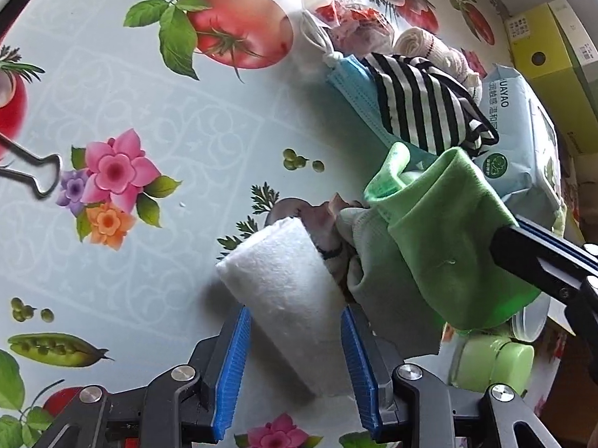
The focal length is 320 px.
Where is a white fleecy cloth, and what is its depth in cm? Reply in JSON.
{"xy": [276, 271], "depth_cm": 14.6}
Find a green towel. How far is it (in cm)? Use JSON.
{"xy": [444, 214], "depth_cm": 11.1}
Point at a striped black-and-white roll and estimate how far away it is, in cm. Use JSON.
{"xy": [427, 109], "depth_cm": 16.6}
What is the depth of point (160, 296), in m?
0.14
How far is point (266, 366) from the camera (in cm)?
16.3
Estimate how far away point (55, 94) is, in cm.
11.7
